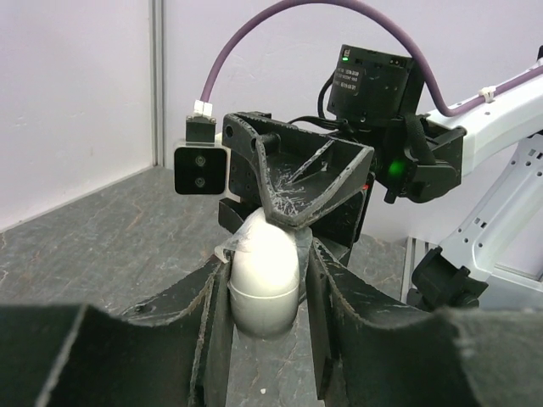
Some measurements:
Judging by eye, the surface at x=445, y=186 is 29.7 cm from the camera.
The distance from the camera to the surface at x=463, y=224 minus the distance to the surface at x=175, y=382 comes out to 39.7 cm.
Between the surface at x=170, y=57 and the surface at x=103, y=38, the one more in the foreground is the surface at x=103, y=38.
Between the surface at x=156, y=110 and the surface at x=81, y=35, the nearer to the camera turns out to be the surface at x=81, y=35.
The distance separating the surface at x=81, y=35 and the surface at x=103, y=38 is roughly 5.6 cm.
